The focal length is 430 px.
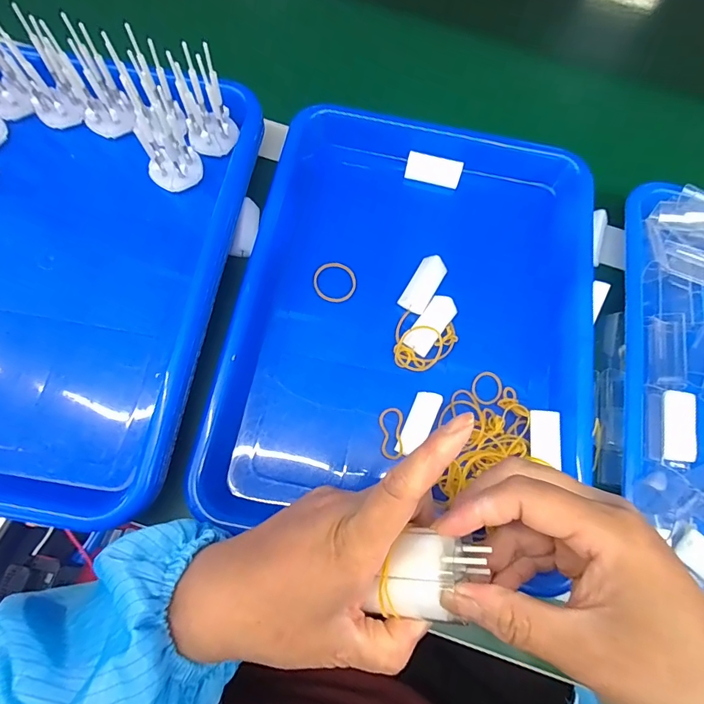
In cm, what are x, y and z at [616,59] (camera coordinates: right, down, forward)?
(97.2, -107.4, 157.2)

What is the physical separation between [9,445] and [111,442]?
2.42 inches

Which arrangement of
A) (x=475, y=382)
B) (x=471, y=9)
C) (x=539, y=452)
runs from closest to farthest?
1. (x=539, y=452)
2. (x=475, y=382)
3. (x=471, y=9)

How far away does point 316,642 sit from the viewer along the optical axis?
0.599ft

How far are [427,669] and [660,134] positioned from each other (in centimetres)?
191.8

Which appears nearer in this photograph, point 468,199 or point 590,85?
point 468,199

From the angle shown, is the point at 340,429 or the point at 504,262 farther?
the point at 504,262

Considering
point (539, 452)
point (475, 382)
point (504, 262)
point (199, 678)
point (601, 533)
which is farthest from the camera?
point (504, 262)

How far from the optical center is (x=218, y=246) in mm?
296

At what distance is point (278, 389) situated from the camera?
30.3 centimetres

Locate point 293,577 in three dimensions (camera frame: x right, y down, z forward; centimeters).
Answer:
(-2.5, 9.6, 18.2)

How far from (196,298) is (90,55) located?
0.640 ft

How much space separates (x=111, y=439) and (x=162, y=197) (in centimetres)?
18.5

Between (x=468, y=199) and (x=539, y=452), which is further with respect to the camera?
(x=468, y=199)

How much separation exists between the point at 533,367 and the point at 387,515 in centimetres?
19.4

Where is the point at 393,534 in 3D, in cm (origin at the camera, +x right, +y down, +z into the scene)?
(1.7, 7.7, 18.1)

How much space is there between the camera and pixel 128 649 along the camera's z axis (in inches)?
6.60

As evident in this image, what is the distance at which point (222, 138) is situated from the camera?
0.341 meters

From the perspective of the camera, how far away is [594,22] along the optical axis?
60.93 inches

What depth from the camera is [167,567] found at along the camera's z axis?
20.3 centimetres

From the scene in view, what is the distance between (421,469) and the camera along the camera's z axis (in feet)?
0.580

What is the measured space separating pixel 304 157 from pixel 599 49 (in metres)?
1.853

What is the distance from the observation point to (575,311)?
1.024 ft
